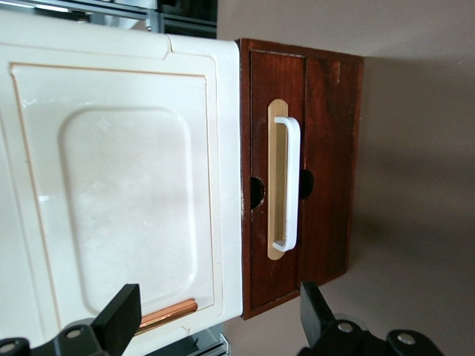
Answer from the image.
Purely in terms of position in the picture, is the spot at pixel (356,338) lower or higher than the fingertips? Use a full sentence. In the picture, the spot at pixel (356,338) appears lower than the fingertips.
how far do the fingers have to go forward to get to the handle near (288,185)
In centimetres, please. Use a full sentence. Moving straight along its axis, the tool tip reaches the level of the handle near (288,185) after 18.0 centimetres.
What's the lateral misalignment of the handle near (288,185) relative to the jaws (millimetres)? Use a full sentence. The sideways correction needed to align the end effector with the handle near (288,185) is 70 millimetres right.
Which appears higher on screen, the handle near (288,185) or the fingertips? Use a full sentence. The handle near (288,185) is higher in the photo.
